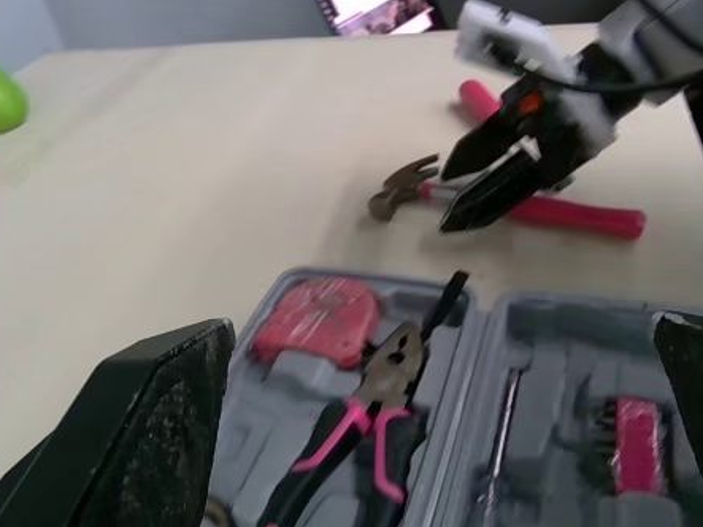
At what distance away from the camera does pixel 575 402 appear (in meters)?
0.271

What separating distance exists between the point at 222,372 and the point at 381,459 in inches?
6.72

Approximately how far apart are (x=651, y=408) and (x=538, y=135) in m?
0.160

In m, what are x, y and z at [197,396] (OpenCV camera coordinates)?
(-0.021, 0.018, 0.086)

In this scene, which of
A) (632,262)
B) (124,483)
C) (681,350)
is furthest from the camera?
(632,262)

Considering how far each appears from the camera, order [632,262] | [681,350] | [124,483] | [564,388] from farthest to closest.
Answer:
1. [632,262]
2. [564,388]
3. [681,350]
4. [124,483]

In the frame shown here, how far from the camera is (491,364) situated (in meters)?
0.291

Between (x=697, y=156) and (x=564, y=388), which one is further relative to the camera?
(x=697, y=156)

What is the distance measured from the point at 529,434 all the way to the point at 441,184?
0.697 ft

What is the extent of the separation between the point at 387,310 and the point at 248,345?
0.248ft

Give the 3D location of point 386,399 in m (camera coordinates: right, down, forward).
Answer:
(0.016, 0.062, 0.283)

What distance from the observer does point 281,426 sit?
287 millimetres

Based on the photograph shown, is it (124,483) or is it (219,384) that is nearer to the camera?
(124,483)

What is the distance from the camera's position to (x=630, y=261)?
348 mm

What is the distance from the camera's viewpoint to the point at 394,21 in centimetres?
114.6

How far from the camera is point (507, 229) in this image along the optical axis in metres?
0.392

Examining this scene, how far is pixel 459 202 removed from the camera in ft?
1.240

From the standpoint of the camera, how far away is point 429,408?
0.276 metres

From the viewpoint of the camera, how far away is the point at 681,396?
0.094 meters

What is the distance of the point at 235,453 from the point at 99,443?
229 mm

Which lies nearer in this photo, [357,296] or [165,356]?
[165,356]

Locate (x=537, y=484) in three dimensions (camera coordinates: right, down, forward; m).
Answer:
(0.075, 0.089, 0.245)

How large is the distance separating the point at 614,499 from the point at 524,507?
34mm
